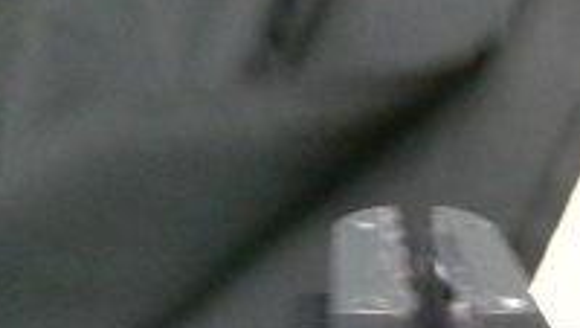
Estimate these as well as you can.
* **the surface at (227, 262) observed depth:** 165 mm
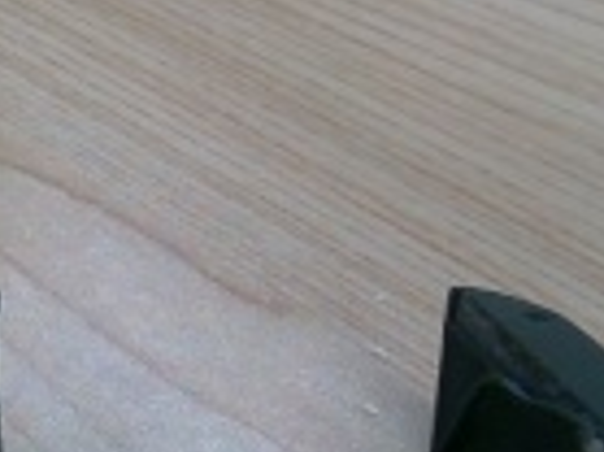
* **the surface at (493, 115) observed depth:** 146 mm
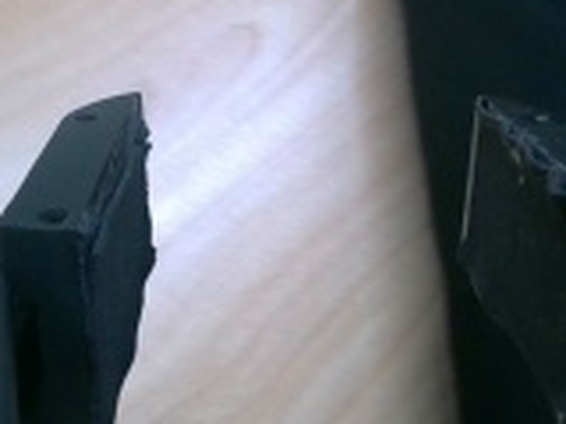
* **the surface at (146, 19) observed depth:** 237 mm
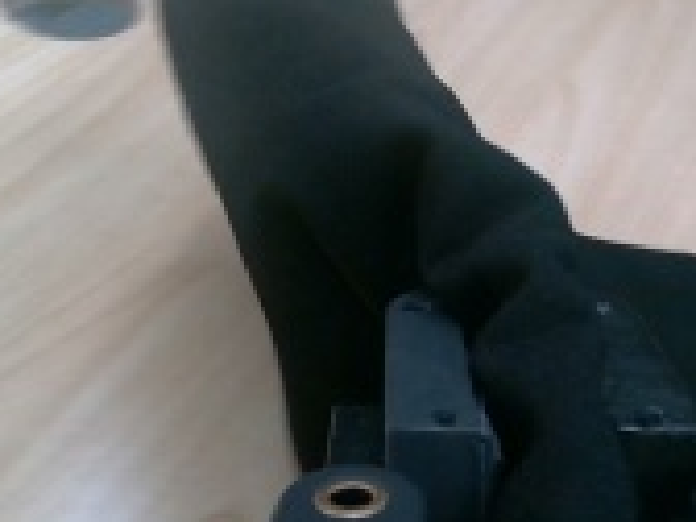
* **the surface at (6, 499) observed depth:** 209 mm
